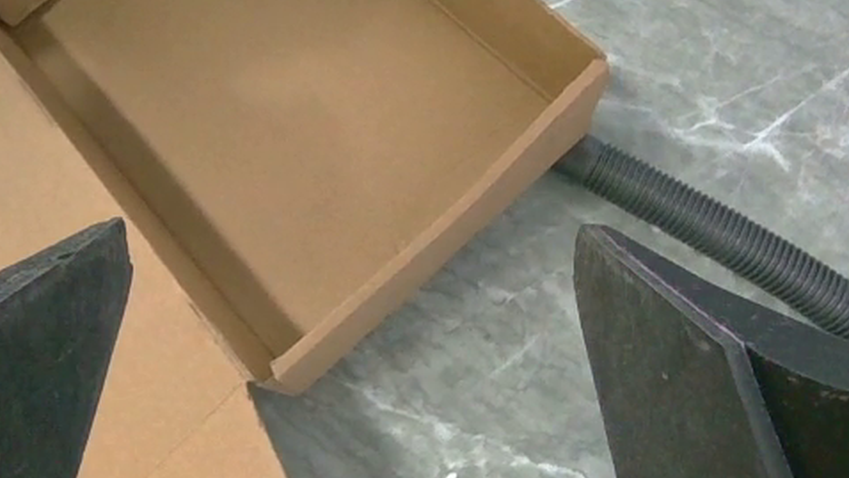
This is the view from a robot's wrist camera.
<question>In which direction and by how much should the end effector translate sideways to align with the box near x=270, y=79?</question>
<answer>Left: 5.2 centimeters</answer>
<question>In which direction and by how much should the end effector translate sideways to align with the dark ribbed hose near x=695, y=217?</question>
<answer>Right: 15.0 centimeters</answer>
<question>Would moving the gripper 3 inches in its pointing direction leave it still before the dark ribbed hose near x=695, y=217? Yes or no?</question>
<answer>Yes</answer>
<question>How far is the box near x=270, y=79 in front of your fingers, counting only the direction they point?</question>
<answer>20.0 centimeters</answer>
